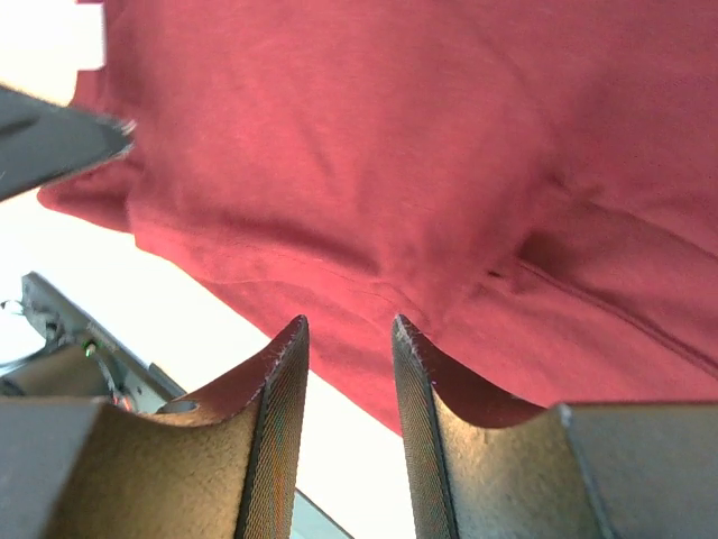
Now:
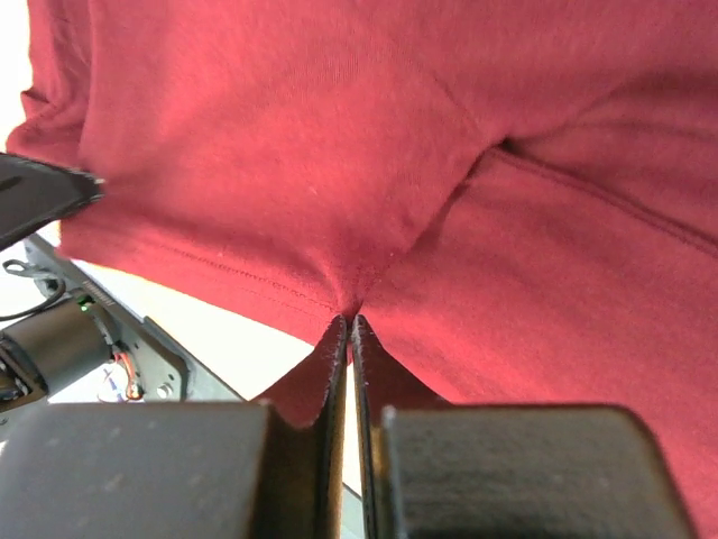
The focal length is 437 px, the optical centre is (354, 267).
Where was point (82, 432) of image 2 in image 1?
on the gripper
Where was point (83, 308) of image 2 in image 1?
[87, 352]
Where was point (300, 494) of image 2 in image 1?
on the gripper
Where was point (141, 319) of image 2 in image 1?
[147, 366]
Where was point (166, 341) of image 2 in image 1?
[174, 387]
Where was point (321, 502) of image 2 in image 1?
on the gripper
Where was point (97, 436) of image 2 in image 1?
on the gripper
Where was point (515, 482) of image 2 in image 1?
on the gripper
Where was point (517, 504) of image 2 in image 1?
on the gripper
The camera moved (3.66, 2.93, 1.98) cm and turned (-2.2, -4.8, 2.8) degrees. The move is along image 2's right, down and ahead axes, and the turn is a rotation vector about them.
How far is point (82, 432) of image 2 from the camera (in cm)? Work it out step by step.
Same point in image 1: it moves with the camera, so can't triangulate
Estimated depth ≈ 3.3 cm
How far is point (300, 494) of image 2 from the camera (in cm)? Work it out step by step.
Same point in image 1: it moves with the camera, so can't triangulate
Estimated depth ≈ 4.8 cm
